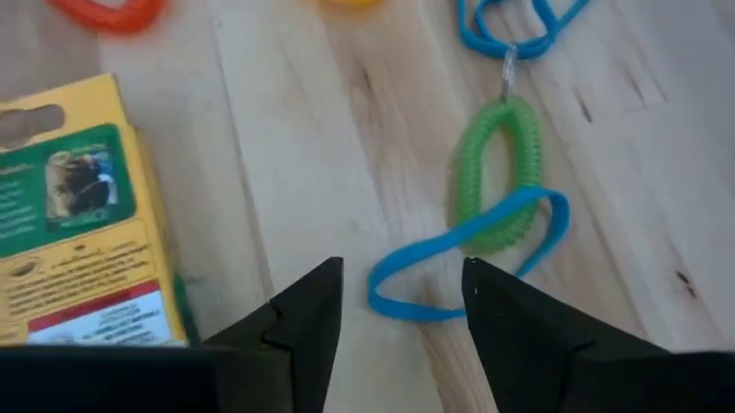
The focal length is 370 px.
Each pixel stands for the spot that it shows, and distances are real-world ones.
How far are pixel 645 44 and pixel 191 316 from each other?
21.4 cm

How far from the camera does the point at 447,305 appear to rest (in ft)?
0.424

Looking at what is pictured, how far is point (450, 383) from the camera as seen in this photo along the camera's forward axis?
0.123m

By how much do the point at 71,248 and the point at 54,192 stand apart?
2.0 cm

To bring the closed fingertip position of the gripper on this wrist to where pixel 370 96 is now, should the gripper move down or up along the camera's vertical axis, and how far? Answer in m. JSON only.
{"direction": "up", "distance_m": 0.062}

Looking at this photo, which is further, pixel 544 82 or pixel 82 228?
pixel 544 82

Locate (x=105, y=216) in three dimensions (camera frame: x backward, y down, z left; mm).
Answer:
(-117, 3, 83)

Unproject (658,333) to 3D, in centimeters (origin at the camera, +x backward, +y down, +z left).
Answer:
(-13.2, 4.5, -10.4)

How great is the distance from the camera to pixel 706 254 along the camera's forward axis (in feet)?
0.462

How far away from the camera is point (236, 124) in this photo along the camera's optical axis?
5.52 inches

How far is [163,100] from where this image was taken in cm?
14.0

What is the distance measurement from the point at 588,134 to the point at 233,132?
0.140m

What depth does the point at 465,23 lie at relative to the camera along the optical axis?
0.158 meters

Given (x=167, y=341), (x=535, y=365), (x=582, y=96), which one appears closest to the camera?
(x=535, y=365)

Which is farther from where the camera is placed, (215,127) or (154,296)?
(215,127)

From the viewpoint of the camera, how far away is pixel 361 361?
0.123 meters

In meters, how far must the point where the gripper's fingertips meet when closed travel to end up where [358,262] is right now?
0.026

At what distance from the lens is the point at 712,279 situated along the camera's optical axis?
13.8cm

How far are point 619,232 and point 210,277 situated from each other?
150 millimetres

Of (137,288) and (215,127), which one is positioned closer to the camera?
(137,288)

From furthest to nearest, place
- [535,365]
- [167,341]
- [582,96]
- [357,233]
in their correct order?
[582,96], [357,233], [167,341], [535,365]

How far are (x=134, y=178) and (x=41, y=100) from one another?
0.137 feet

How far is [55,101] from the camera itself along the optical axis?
12.3cm

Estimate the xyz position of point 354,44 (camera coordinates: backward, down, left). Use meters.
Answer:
(-0.152, -0.067, 0.006)

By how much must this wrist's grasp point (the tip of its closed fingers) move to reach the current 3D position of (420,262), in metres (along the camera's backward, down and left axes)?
(-0.023, 0.001, -0.008)

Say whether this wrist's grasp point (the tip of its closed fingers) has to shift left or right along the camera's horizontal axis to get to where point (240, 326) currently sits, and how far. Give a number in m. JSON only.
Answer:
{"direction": "left", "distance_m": 0.033}
